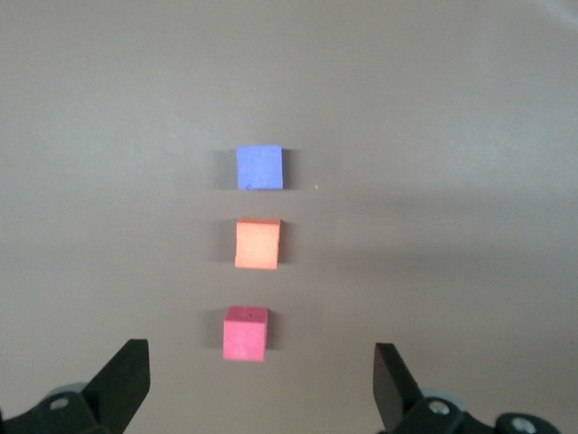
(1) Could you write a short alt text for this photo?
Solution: Three colourful cubes stand in a line on a plain grey surface, with dark gripper fingers at the bottom corners.
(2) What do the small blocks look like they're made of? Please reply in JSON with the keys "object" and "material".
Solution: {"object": "small blocks", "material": "possibly painted wood, though it's hard to be certain"}
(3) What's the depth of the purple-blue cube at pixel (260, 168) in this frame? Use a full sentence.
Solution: Seen from the camera, the purple-blue cube at pixel (260, 168) lies at a depth of 52.1 cm.
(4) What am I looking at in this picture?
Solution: It's a view down onto a smooth grey surface where a blue, an orange and a pink cube are lined up in front of a gripper's two black fingers.
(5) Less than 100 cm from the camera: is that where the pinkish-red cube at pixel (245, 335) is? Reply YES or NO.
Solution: YES.
